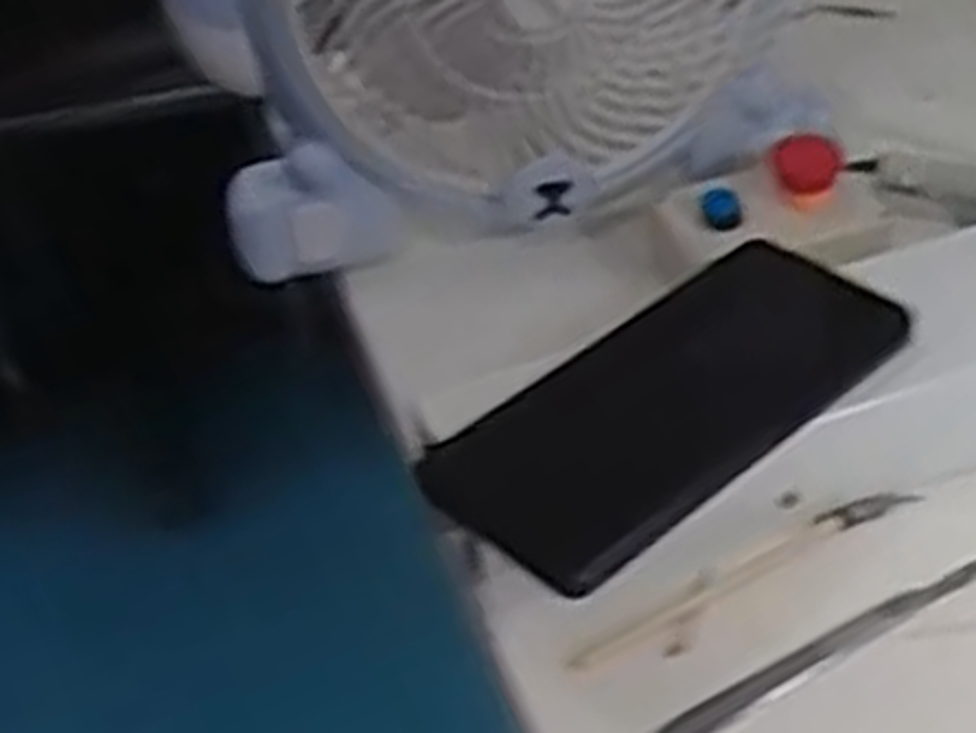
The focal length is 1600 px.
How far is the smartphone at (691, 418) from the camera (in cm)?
51.3
